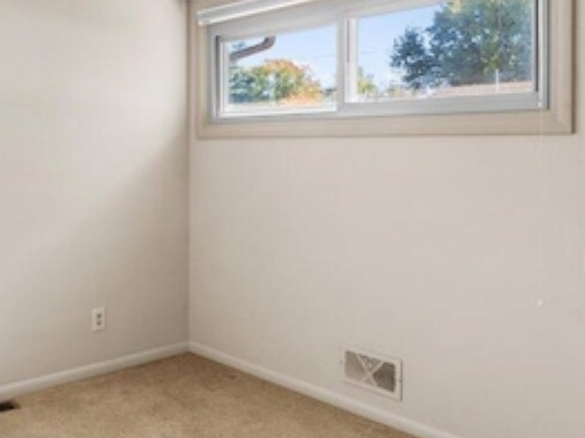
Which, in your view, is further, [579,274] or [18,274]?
[18,274]

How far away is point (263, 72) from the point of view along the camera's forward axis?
3.78 meters

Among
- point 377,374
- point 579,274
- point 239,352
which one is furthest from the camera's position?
point 239,352

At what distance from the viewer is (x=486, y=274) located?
291 cm

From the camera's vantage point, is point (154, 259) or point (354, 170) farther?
point (154, 259)

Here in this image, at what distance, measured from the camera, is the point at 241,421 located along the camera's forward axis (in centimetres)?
320

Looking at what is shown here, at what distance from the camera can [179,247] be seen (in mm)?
4086

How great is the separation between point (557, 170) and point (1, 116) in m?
2.40

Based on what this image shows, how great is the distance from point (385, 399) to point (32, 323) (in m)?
1.73

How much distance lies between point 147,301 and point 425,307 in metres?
1.61

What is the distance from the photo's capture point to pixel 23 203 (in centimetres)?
333

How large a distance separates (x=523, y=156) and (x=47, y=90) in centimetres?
220

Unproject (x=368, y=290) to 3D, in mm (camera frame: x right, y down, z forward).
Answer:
(324, 316, 3301)

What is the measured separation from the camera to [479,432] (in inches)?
117

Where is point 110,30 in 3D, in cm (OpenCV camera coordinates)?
(-98, -101, 362)

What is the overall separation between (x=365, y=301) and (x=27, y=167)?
1741 mm

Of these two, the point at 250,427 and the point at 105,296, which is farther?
the point at 105,296

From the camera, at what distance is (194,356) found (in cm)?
409

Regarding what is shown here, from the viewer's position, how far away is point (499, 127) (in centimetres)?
281

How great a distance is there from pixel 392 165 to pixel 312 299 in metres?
0.80

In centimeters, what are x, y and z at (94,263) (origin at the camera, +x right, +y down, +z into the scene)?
(-106, 24, 367)

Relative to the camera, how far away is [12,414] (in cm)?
313

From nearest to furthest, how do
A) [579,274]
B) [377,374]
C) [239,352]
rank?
[579,274]
[377,374]
[239,352]
